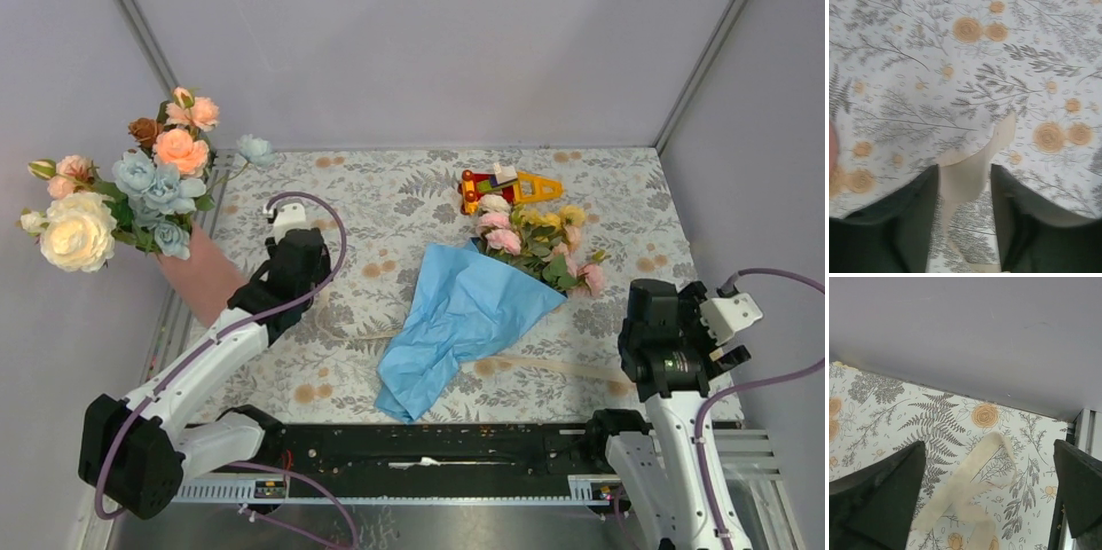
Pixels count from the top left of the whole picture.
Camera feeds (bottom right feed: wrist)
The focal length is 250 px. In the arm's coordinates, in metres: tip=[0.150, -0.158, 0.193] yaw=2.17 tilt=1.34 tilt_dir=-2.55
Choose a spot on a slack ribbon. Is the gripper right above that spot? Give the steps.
Slack ribbon: at (966, 476)
Spot straight below the gripper: (991, 496)
Error right in the image ≈ -0.033 m
Error up in the image ≈ 0.026 m
Image right, in the arm's axes = (cos(yaw), sin(yaw)) = (cos(2.17), sin(2.17)) = (-0.564, 0.826)
Image up, in the arm's axes = (-sin(yaw), cos(yaw)) = (-0.826, -0.564)
Move = error right · image right + error up · image up = -0.033 · (-0.564, 0.826) + 0.026 · (-0.826, -0.564) = (-0.003, -0.042) m
Goal = tip + move = (0.150, -0.158) + (-0.003, -0.042) = (0.147, -0.200) m
Length of the move = √((-0.003)² + (-0.042)²) = 0.042 m
Lined up (within 0.02 m)? 0.042 ≥ 0.02, so no
